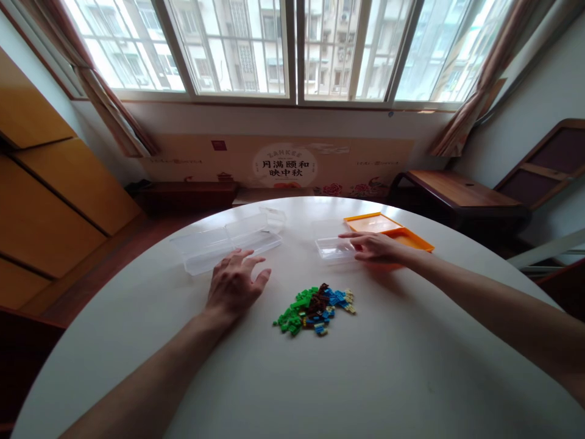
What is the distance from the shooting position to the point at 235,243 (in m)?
0.453

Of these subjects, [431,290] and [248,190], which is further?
[248,190]

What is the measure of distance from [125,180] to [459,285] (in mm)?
2313

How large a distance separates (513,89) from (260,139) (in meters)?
1.871

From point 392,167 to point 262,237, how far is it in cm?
187.2

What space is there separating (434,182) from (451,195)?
1.038 feet

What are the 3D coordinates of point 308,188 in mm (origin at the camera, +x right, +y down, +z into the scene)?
(176, -419, 2002)

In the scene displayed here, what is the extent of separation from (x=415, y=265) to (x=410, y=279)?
6.5cm

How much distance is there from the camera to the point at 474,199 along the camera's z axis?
1.124 meters

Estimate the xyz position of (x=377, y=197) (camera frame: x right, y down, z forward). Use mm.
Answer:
(999, -343, 2203)

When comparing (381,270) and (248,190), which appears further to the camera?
(248,190)

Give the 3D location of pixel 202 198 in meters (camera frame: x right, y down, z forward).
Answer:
(-0.803, -0.257, 1.866)

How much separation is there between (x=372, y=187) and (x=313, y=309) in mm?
2049

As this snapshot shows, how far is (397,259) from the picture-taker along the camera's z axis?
323 mm

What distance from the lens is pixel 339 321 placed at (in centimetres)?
29.4

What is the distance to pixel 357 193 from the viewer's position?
6.914 ft

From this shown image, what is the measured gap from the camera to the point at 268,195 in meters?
1.995

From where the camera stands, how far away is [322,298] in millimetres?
324

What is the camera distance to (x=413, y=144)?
1667mm

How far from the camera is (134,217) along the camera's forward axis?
1.618 meters
